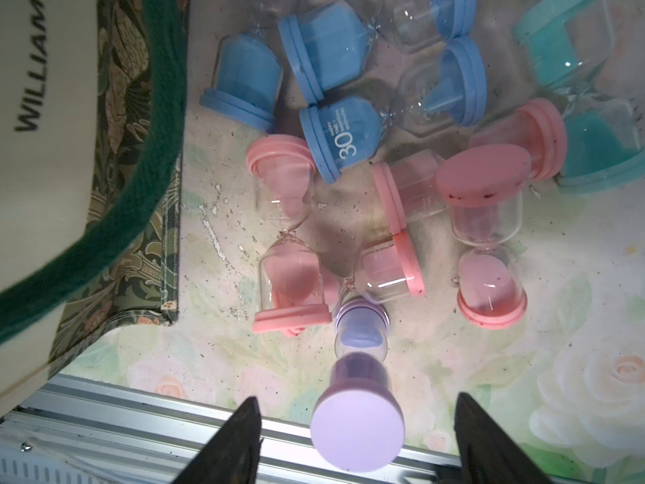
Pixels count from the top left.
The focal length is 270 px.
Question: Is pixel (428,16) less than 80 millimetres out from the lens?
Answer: nope

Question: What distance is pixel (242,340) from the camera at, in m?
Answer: The depth is 0.236 metres.

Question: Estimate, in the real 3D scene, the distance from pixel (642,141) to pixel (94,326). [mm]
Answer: approx 386 millimetres

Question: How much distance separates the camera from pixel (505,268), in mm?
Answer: I'd estimate 168 millimetres.

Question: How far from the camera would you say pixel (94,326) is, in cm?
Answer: 19.9 centimetres from the camera.

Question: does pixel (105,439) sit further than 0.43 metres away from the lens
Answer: nope

